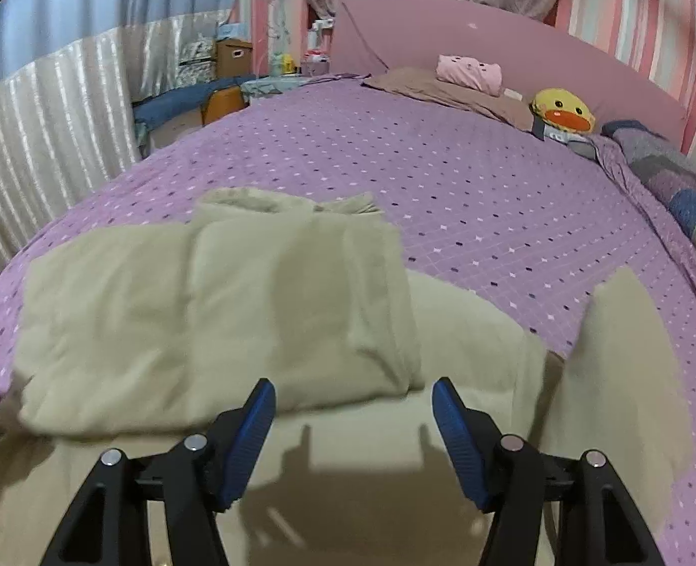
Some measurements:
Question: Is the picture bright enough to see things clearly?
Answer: Yes, brightly lit but slightly soft

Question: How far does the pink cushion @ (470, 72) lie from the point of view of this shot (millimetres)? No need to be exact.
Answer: 1051mm.

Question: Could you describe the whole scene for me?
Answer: A pale beige-green padded garment or cover lies partly folded on a bed with a purple patterned bedspread, and two black gripper jaws with blue pads reach in from the bottom edge. At the head of the bed are a pink headboard, a small pink cushion and a yellow duck-faced plush. Striped curtains, a shiny silver and blue curtain and some stacked boxes fill the background.

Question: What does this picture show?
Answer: It shows two black and blue robot grippers over a beige padded piece of fabric being folded or laid out on a purple bed in a bedroom.

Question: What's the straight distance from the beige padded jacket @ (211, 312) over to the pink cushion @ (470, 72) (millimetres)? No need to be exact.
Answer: 1418mm.

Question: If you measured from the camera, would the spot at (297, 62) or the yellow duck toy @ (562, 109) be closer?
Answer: The yellow duck toy @ (562, 109).

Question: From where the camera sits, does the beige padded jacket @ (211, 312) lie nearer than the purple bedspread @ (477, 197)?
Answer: Yes.

